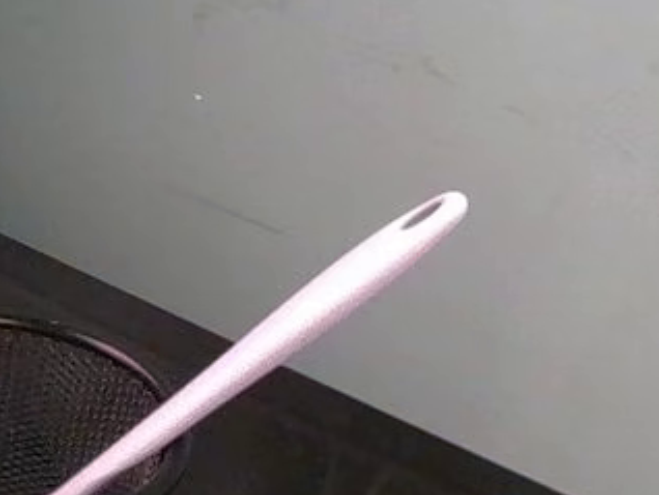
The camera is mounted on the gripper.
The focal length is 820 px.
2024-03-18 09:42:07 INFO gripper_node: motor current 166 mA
<question>what is distance of point [514, 183] to the camera
Tell me briefly.</question>
<answer>675 millimeters or so.</answer>
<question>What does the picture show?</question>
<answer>It shows a pale pinkish-white utensil handle with a hole near its tip, beside part of a dark mesh container.</answer>
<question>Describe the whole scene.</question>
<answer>A pale pinkish-white handle with an oval hole near its end extends diagonally up from the lower left. Behind its lower part is a round, dark mesh container on a dark surface. The background is a plain grey surface with a few faint marks.</answer>
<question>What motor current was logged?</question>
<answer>The logged motor current was 166 mA.</answer>
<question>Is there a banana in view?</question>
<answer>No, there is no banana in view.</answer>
<question>Between the spoon at [287, 334] and point [334, 131], which is nearer the lens? Tell me briefly.</question>
<answer>The spoon at [287, 334], by the look of it.</answer>
